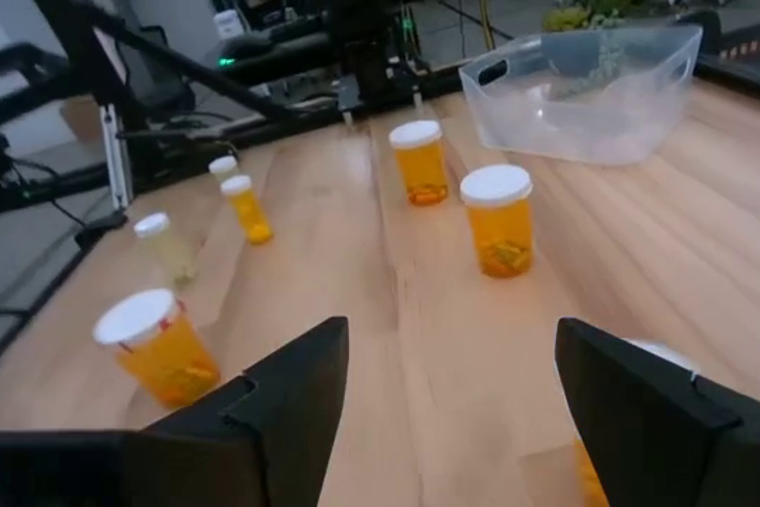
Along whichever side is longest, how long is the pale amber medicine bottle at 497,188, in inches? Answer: It comes to about 3.0 in.
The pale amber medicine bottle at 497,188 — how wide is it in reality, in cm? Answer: Close to 3.9 cm.
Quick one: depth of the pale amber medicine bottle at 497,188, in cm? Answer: 28.5 cm, roughly.
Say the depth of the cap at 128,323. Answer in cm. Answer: I'd estimate 25.0 cm.
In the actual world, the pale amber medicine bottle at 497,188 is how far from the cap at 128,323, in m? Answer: Estimated: 0.227 m.
